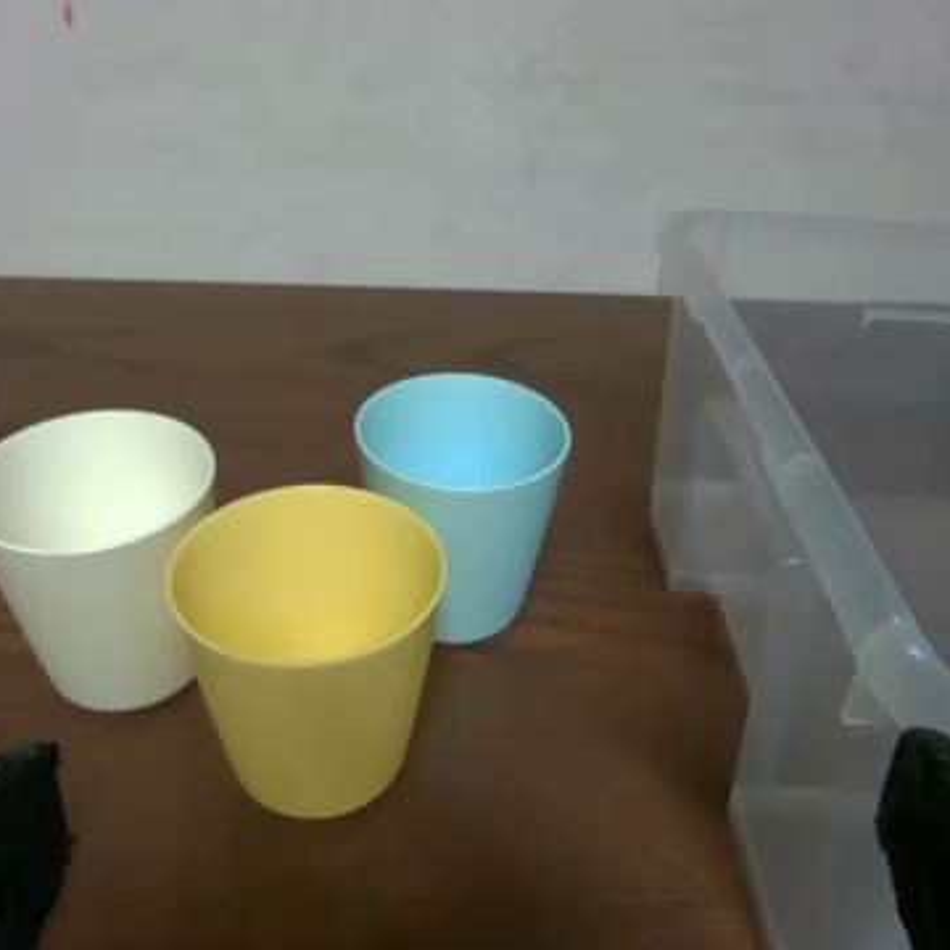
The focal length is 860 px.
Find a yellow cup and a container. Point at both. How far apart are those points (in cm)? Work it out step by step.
Yellow cup: pixel (307, 571), depth ≈ 27.9 cm
Container: pixel (922, 370), depth ≈ 37.6 cm
Offset across the image ≈ 26.5 cm
Depth offset = 37.6 - 27.9 = 9.7 cm
Distance = √(offset across the image² + depth offset²) = √(26.5² + 9.7²) = 28.2 cm
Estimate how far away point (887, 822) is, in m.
0.095
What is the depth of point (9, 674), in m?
0.310
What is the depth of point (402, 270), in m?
0.596
